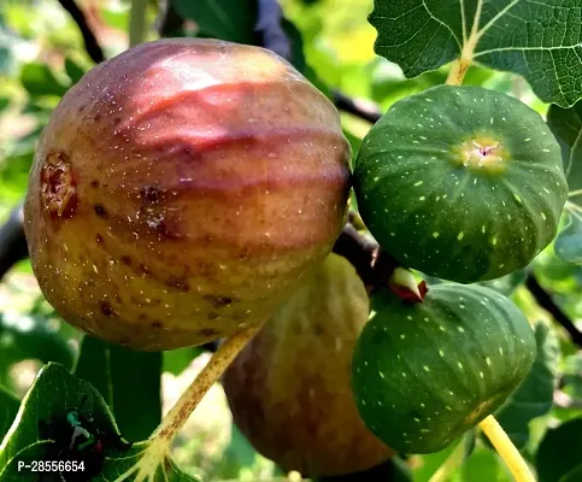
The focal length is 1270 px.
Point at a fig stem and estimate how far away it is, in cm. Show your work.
Position in the image: (203, 383)
Opposite edges: (157, 439), (260, 323)
Span in pixels = √((260 - 157)² + (439 - 323)²) = 155 px
Real span ≈ 2.6 cm
Distance = focal length × real span / span in pixels = 1270 × 2.6 / 155 = 21.3 cm
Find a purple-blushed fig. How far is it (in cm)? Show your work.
Position in the image: (183, 193)
Opposite edges: (43, 292), (321, 94)
Span in pixels = √((321 - 43)² + (292 - 94)²) = 341 px
Real span ≈ 5.2 cm
Distance = focal length × real span / span in pixels = 1270 × 5.2 / 341 = 19.4 cm
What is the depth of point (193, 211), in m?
0.188
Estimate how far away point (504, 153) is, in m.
0.195
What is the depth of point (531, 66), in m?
0.233
